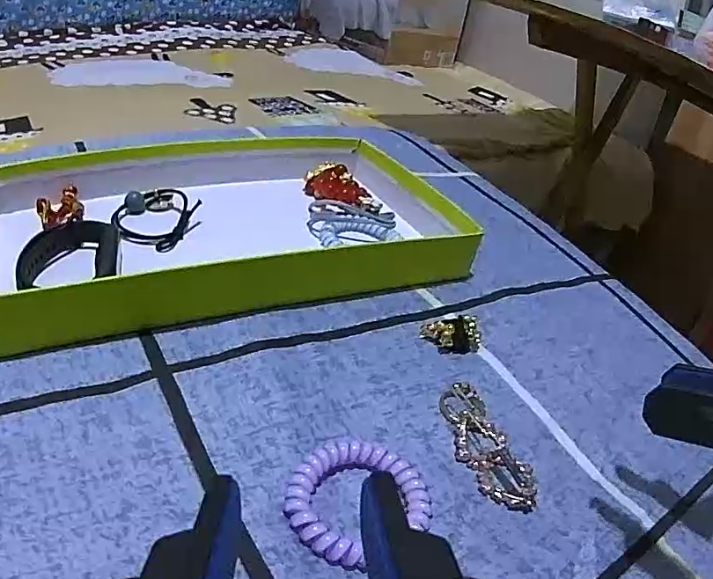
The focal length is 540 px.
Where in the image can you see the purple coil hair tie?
(357, 499)

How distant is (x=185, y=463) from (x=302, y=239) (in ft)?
0.587

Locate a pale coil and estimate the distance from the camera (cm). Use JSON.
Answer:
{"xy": [355, 226], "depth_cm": 34.9}

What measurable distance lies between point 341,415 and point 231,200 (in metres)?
0.197

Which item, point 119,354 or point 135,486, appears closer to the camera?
point 135,486

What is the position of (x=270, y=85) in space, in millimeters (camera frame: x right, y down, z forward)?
(-148, -375, 934)

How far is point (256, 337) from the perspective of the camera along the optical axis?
24.4cm

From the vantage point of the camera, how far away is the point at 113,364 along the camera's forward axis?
0.211m

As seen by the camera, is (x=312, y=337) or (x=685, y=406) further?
(x=312, y=337)

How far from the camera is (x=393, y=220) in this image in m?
0.357

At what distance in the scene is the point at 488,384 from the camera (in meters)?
0.255

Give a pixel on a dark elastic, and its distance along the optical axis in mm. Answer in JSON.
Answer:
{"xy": [156, 219], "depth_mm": 317}

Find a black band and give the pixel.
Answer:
(69, 260)

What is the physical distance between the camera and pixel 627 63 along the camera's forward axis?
71.8 centimetres

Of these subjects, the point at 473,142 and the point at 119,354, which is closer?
the point at 119,354

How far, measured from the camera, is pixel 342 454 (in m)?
0.195

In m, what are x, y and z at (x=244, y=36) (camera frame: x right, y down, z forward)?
(-0.285, -0.695, 1.340)

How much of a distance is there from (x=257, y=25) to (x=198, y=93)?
765 millimetres

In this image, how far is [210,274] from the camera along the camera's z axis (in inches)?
9.25

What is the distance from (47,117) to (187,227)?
515 millimetres

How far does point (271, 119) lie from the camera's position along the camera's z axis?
749mm
